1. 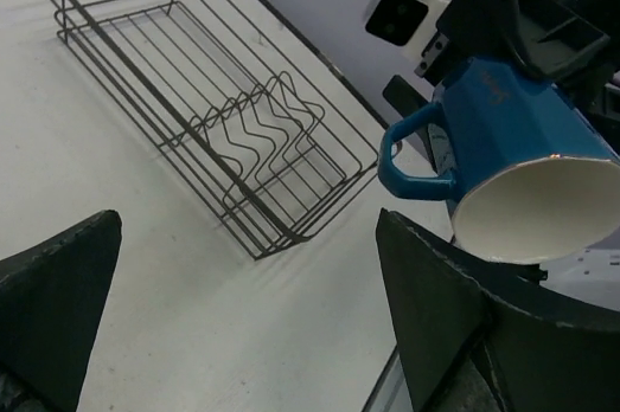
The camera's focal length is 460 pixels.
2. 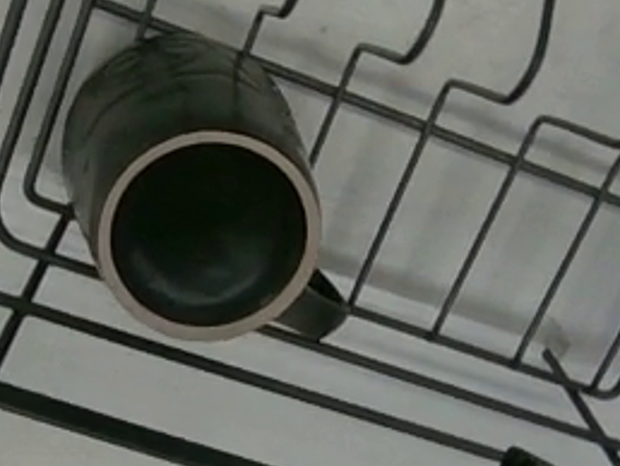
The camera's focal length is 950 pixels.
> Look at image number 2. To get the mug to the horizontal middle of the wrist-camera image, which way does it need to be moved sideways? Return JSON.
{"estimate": "right"}
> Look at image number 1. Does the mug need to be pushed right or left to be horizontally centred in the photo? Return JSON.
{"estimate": "left"}
